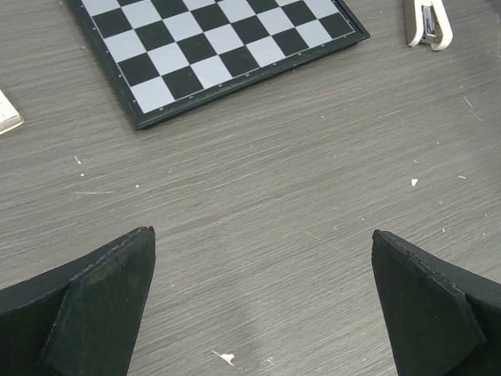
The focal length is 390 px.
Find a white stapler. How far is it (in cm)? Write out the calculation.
Location: (427, 23)
Endpoints: (405, 16), (446, 14)
Size in pixels = √((446 − 405)² + (16 − 14)²) = 41 px
Real size ≈ 5.4 cm
Depth = focal length × real size / size in pixels = 390 × 5.4 / 41 = 51.4 cm
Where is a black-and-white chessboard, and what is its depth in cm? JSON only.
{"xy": [194, 36], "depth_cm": 44.3}
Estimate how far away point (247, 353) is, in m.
0.348
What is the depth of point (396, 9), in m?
0.542
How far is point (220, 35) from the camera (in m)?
0.450
